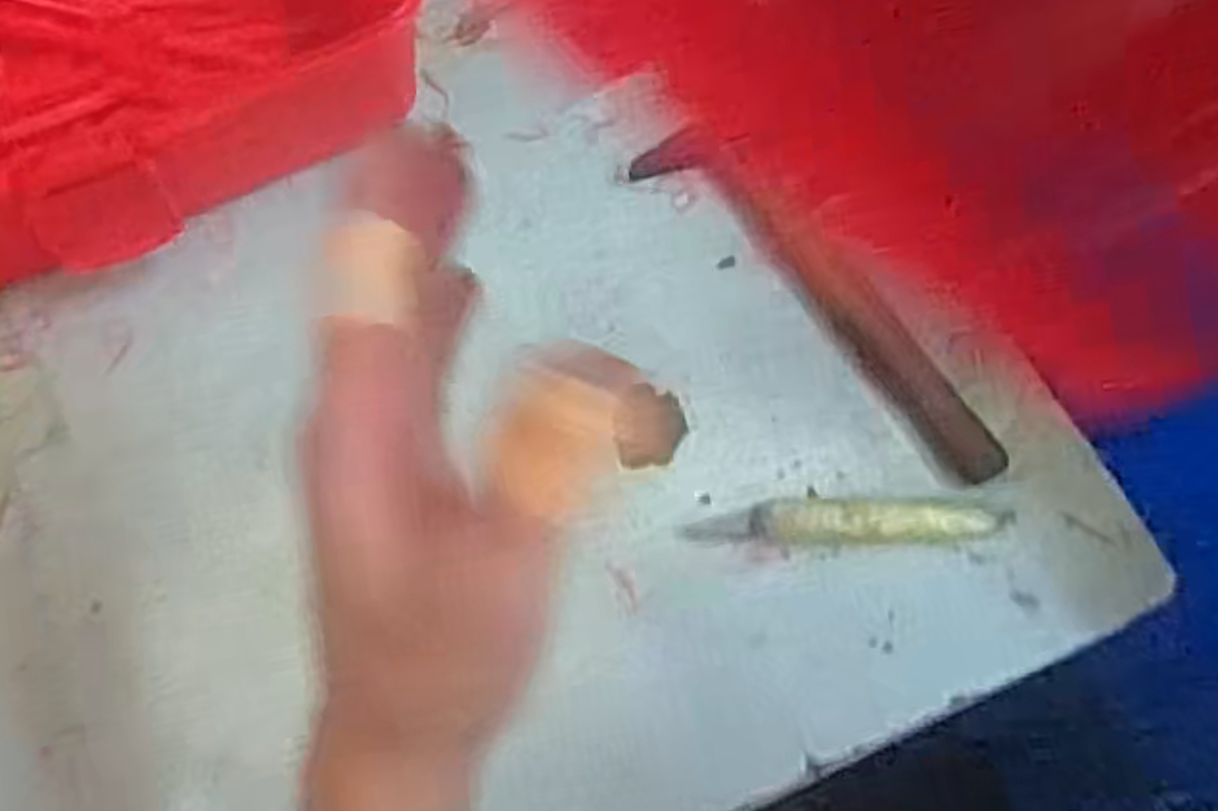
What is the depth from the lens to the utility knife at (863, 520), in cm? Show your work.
Edges: (688, 524), (1006, 522)
True size across the line of sight ≈ 14.2 cm
Size in pixels = √((1006 - 688)² + (524 - 522)²) = 318 px
Focal length ≈ 1090 px
Distance from the camera = focal length · true size / size in pixels = 1090 · 14.2 / 318 = 48.7 cm
